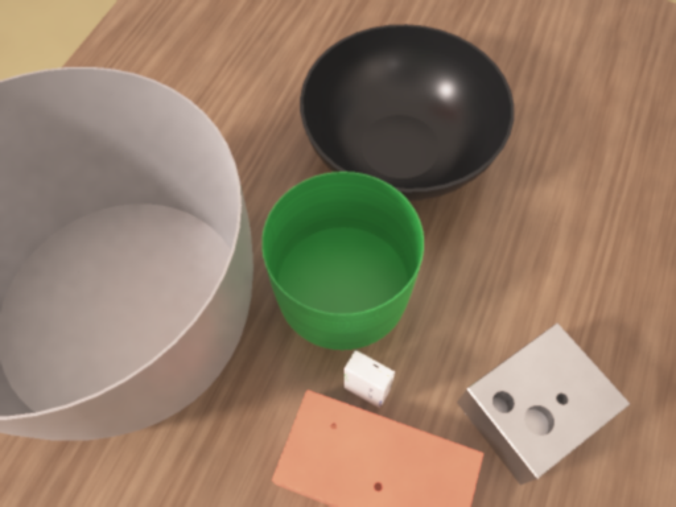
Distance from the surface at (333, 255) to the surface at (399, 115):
6.5 inches
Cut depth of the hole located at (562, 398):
0.5 inches
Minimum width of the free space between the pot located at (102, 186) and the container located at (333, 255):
0.3 inches
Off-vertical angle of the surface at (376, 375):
89 deg
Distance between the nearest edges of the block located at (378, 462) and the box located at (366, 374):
0.4 inches
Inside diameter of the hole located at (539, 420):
0.8 inches
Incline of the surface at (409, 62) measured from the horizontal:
58 deg
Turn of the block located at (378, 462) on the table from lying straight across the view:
20 deg
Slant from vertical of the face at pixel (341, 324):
1 deg
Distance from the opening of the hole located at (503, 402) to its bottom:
0.8 inches
